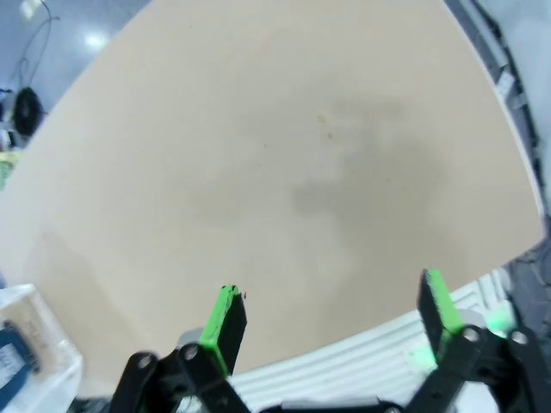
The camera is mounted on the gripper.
camera distance: the point at [80, 236] less than the point at [31, 46]? Write 1 for yes and 0 for no.

1

How far off is the point at [399, 143] from whoever took this picture? Use a full sentence.

By my estimate, the point at [399, 143] is 369 mm from the camera.

What's the distance between the point at [265, 74] and the point at [399, 143]? Use a full sentence.

The direct distance between the point at [265, 74] and the point at [399, 143] works out to 198 mm.

Estimate the camera's range to the point at [389, 166]. Use a full sentence.

The point at [389, 166] is at a depth of 377 mm.

What's the camera depth reading for the point at [265, 74]? Use a full sentence.

Along the camera's viewing axis, the point at [265, 74] is 393 mm out.

1100 mm — is the point at [162, 137] closer than that to the camera? Write 1 for yes and 0 for no.

1

What is the depth value of the point at [164, 96]? Use a full sentence.

The point at [164, 96] appears at a camera distance of 433 mm.

Distance between the point at [80, 236] and the point at [31, 46] please
Use a full sentence.

A straight line from the point at [80, 236] to the point at [31, 46] would be 2272 mm long.

